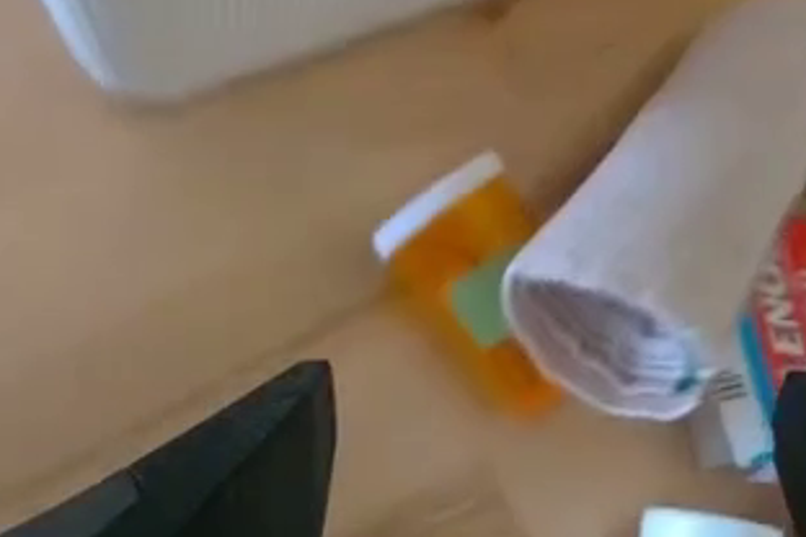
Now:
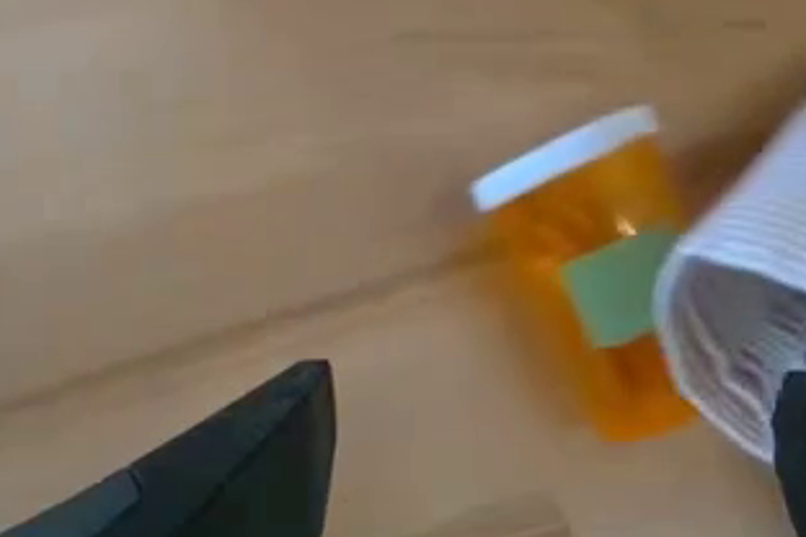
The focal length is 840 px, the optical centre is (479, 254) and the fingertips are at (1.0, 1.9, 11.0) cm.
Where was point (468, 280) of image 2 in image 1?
[389, 312]
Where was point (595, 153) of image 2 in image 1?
[456, 198]
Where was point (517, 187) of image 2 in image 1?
[404, 235]
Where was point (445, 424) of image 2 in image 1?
[389, 426]
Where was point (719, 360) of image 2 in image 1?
[571, 344]
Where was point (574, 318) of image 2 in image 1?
[463, 330]
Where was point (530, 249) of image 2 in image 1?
[427, 281]
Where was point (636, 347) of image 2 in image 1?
[506, 345]
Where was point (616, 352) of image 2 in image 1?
[496, 351]
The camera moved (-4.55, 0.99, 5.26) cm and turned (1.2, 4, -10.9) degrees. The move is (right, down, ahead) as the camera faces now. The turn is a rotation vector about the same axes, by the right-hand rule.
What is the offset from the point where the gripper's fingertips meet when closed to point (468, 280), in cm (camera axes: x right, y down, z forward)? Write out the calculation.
Same point in image 1: (389, 312)
Lens distortion: small
Corrected for the turn = (389, 312) rotated by (-1.2, -4, 10.9) degrees = (318, 306)
Shift in x = 318 − 468 = -150 px
Pixels from centre = 318 − 479 = -161 px
Depth = (focal length × move right − pixels from centre × move ahead) / shift = (840 × (-4.55) − (-161) × 5.26) / (-150) = (-3822 − (-846.86)) / (-150) = -2975.14 / (-150) = 19.8 cm
Right of the camera = (x − centre x) × depth / focal length = (468 − 479) × 19.8 / 840 = -0.3 cm
Down from the camera = (y − centre y) × depth / focal length = (280 − 254) × 19.8 / 840 = 0.6 cm
From the fingertips = (right, down, depth) − fingertips = (-0.3, 0.6, 19.8) − (1.0, 1.9, 11.0) = (-1.3, -1.3, 8.8) cm
Between the fingers? no
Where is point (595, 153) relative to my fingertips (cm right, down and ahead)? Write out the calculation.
Same point in image 1: (456, 198)
Lens distortion: small
Corrected for the turn = (456, 198) rotated by (-1.2, -4, 10.9) degrees = (407, 206)
Shift in x = 407 − 595 = -188 px
Pixels from centre = 407 − 479 = -72 px
Depth = (focal length × move right − pixels from centre × move ahead) / shift = (840 × (-4.55) − (-72) × 5.26) / (-188) = (-3822 − (-378.72)) / (-188) = -3443.28 / (-188) = 18.3 cm
Right of the camera = (x − centre x) × depth / focal length = (595 − 479) × 18.3 / 840 = 2.5 cm
Down from the camera = (y − centre y) × depth / focal length = (153 − 254) × 18.3 / 840 = -2.2 cm
From the fingertips = (right, down, depth) − fingertips = (2.5, -2.2, 18.3) − (1.0, 1.9, 11.0) = (1.5, -4.1, 7.3) cm
Between the fingers? no
